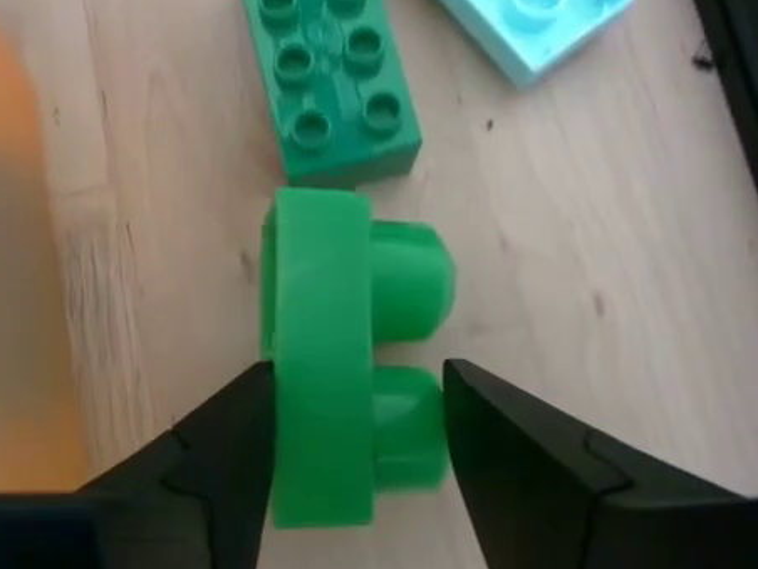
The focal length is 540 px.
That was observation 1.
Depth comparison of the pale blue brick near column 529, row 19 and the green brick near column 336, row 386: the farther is the pale blue brick.
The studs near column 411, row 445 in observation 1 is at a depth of 3.8 inches.
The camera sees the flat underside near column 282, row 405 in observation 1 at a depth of 3.7 inches.
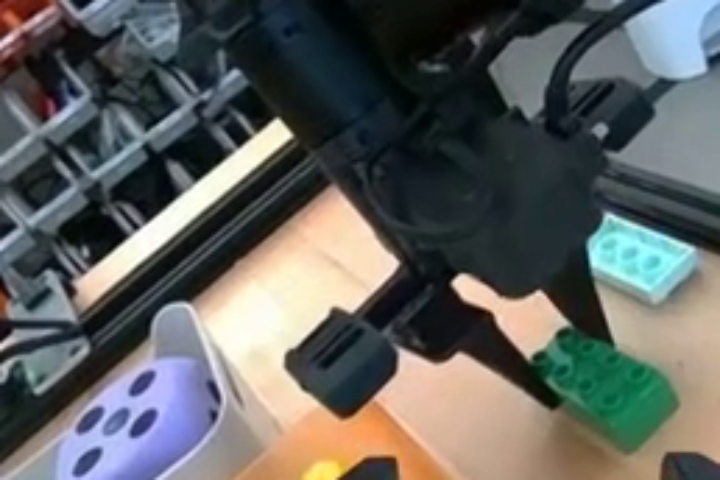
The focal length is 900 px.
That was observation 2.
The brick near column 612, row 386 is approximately 1.4 inches in width.
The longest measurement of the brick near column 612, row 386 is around 2.5 inches.
